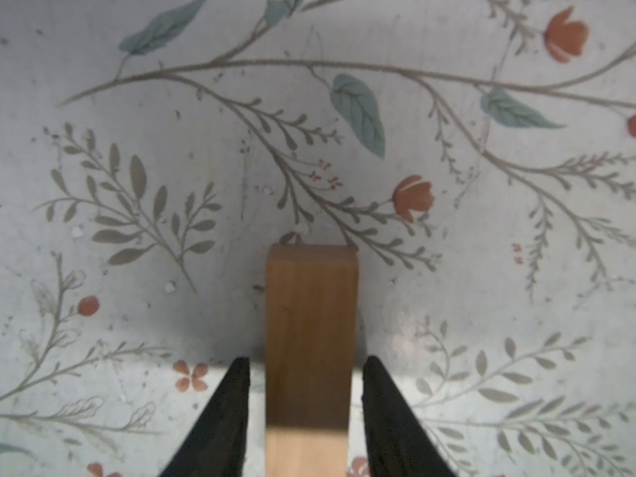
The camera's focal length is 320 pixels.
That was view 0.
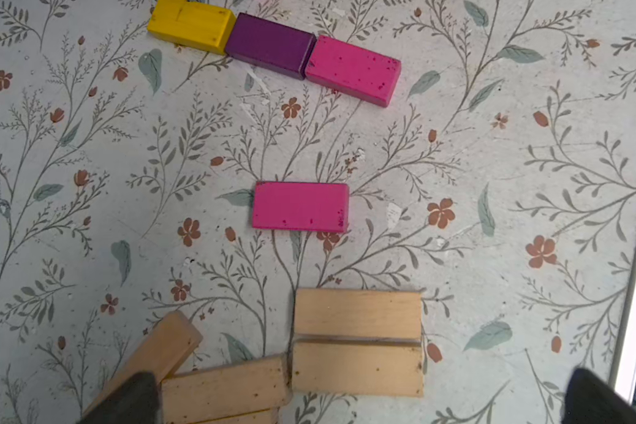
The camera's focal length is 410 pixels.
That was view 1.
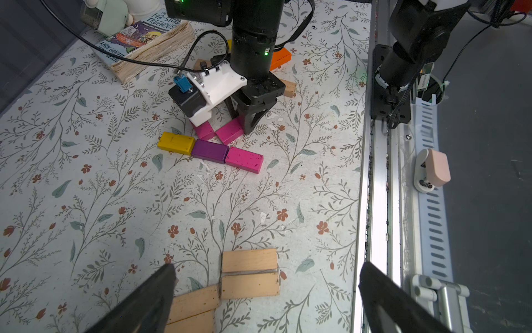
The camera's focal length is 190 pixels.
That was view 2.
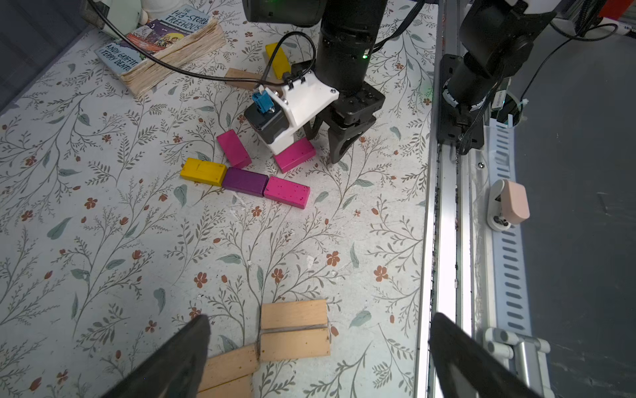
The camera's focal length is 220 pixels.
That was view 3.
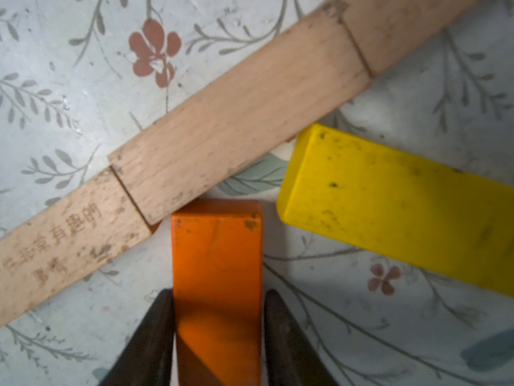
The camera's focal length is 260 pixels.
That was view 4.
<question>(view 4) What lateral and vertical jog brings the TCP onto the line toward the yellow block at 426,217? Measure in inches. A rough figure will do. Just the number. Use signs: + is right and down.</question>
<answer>(2, -2)</answer>
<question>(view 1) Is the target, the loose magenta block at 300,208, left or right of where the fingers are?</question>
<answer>left</answer>
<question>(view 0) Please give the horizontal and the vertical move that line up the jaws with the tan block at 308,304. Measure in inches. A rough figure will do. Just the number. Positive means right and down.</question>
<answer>(0, -1)</answer>
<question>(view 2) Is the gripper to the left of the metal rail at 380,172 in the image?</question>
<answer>Yes.</answer>
